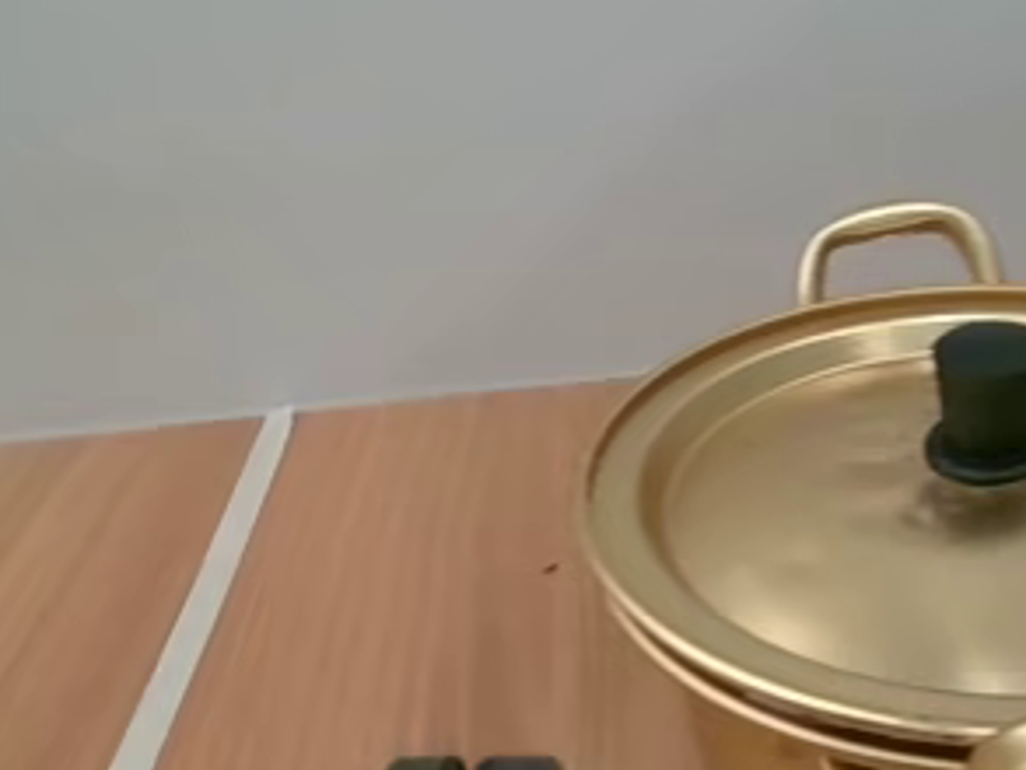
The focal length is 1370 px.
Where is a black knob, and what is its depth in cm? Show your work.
Pixel: (996, 404)
Edges: (992, 323), (992, 488)
Apparent size = 488 − 323 = 165 px
True size ≈ 3.2 cm
Distance = focal length × true size ÷ apparent size = 1370 × 3.2 ÷ 165 = 26.6 cm
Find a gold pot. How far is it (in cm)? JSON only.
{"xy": [1024, 614], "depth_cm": 24.1}
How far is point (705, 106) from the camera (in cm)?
44.5
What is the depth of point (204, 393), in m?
0.503
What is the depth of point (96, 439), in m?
0.505
